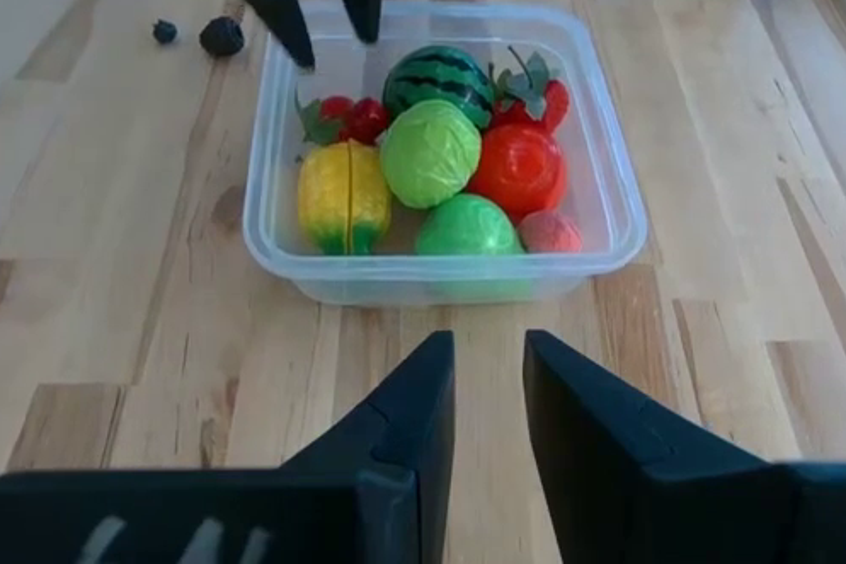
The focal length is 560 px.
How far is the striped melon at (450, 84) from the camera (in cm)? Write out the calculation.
Physical size ≈ 5.8 cm
Opposite edges: (387, 76), (493, 91)
Size in the image = √((493 − 387)² + (91 − 76)²) = 107 px
Distance from the camera = focal length × physical size / size in the image = 560 × 5.8 / 107 = 30.4 cm
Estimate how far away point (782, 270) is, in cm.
32.4
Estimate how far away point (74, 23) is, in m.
0.37
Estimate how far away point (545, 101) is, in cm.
29.8
